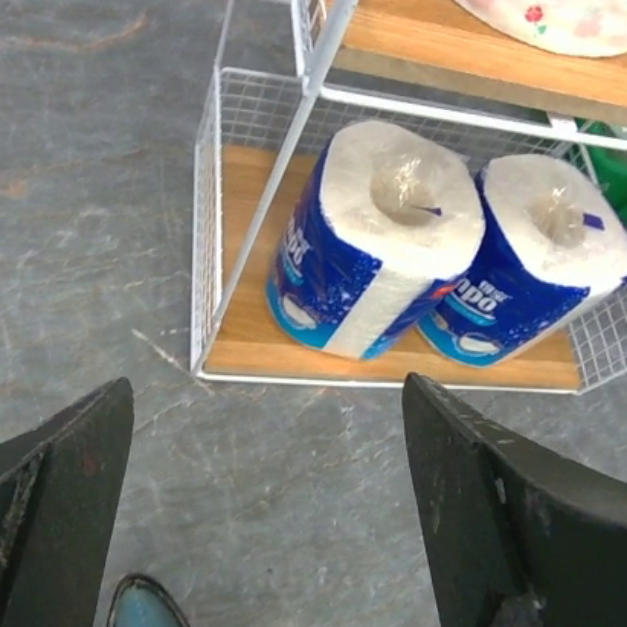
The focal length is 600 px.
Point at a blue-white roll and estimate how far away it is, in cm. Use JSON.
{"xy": [382, 235], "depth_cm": 31.6}
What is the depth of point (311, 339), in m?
0.39
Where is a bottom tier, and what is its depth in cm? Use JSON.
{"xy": [250, 347], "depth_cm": 39.5}
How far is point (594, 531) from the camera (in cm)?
6.3
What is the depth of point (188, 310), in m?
0.41
